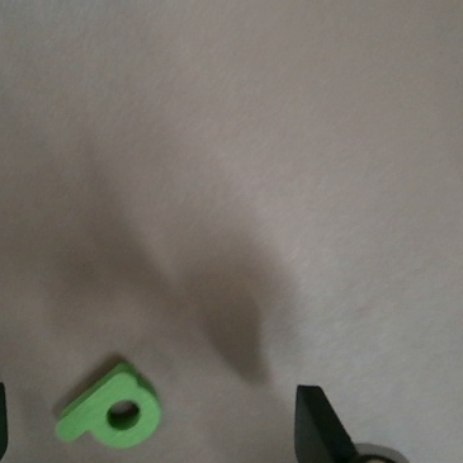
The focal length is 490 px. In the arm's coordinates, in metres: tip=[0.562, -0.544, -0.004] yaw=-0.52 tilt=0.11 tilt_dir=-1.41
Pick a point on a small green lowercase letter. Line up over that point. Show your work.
Small green lowercase letter: pixel (108, 405)
Spot straight below the gripper: (150, 413)
Offset right in the image ≈ -0.013 m
Offset up in the image ≈ 0.005 m
Image right, in the arm's axes = (cos(yaw), sin(yaw)) = (cos(-0.52), sin(-0.52)) = (0.868, -0.497)
Image up, in the arm's axes = (-sin(yaw), cos(yaw)) = (0.497, 0.868)
Move = offset right · image right + offset up · image up = -0.013 · (0.868, -0.497) + 0.005 · (0.497, 0.868) = (-0.009, 0.011) m
New position = tip + move = (0.562, -0.544) + (-0.009, 0.011) = (0.553, -0.533) m
Length of the move = √((-0.009)² + 0.011²) = 0.014 m
Lined up to begin with (within 0.02 m)? 0.014 < 0.02, so yes
